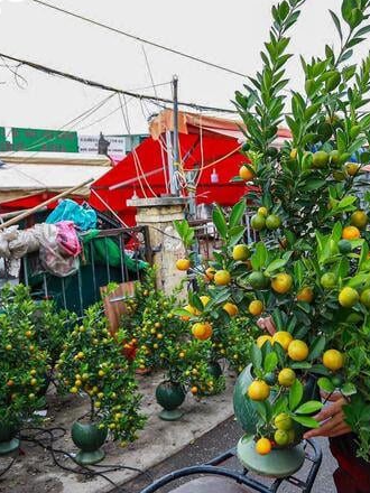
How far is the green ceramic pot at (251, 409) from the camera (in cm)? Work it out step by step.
Edges: (235, 383), (319, 399)
Actual size ≈ 27.3 cm
Size in pixels = sqrt((319 - 235)^2 + (399 - 383)^2) = 86 px
Focal length ≈ 500 px
Depth = focal length * actual size / size in pixels = 500 * 27.3 / 86 = 158.7 cm
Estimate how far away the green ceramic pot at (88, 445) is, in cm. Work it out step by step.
Edges: (88, 421), (88, 464)
Actual size ≈ 29.4 cm
Size in pixels = 464 - 421 = 43 px
Depth = focal length * actual size / size in pixels = 500 * 29.4 / 43 = 341.9 cm
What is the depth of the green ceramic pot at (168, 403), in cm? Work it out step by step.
Edges: (169, 380), (169, 420)
Actual size ≈ 33.3 cm
Size in pixels = 420 - 380 = 40 px
Depth = focal length * actual size / size in pixels = 500 * 33.3 / 40 = 416.2 cm
